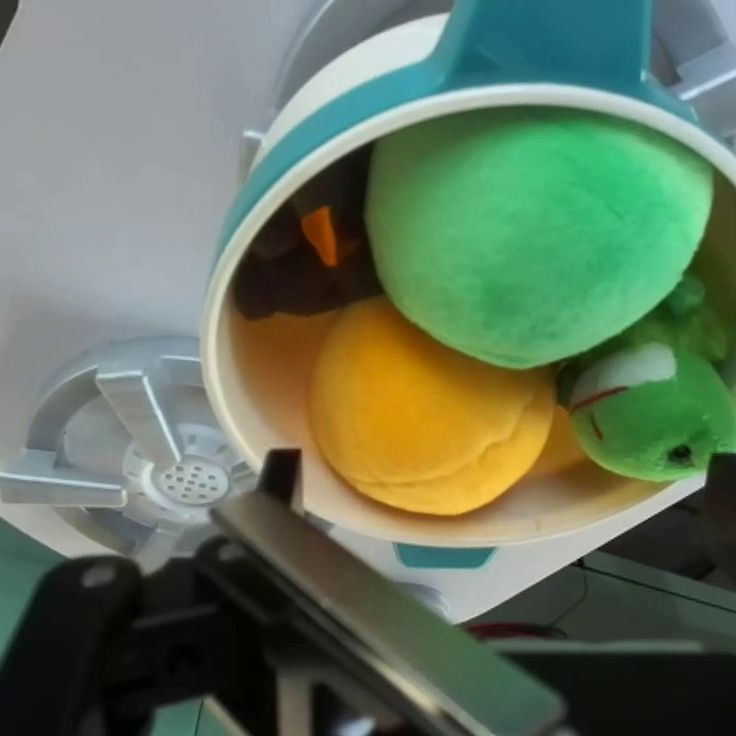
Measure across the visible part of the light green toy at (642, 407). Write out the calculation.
Actual span ≈ 3.8 cm
Edge pixels: (582, 446), (725, 354)
Apparent span = sqrt((725 - 582)^2 + (446 - 354)^2) = 170 px
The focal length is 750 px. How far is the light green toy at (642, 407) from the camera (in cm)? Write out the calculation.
Depth = focal length * actual span / apparent span = 750 * 3.8 / 170 = 16.8 cm
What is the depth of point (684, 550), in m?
2.065
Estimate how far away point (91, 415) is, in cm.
27.6
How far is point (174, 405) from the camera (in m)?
0.266
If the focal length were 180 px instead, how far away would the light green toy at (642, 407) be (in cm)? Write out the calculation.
Depth = focal length * actual span / apparent span = 180 * 3.8 / 170 = 4.0 cm
